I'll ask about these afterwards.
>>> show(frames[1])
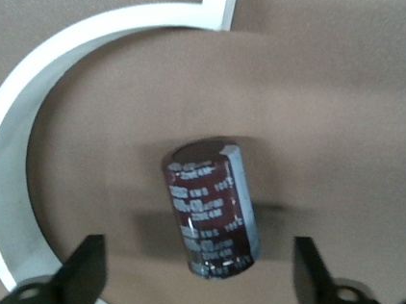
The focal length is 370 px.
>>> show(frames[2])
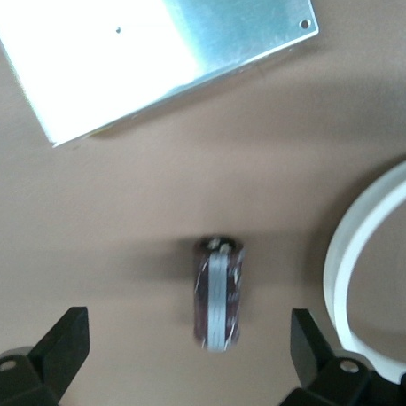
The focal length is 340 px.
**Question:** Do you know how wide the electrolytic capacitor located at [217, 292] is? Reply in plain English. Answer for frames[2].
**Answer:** Close to 0.026 metres.

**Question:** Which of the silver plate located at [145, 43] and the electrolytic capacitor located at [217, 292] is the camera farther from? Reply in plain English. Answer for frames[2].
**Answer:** the electrolytic capacitor

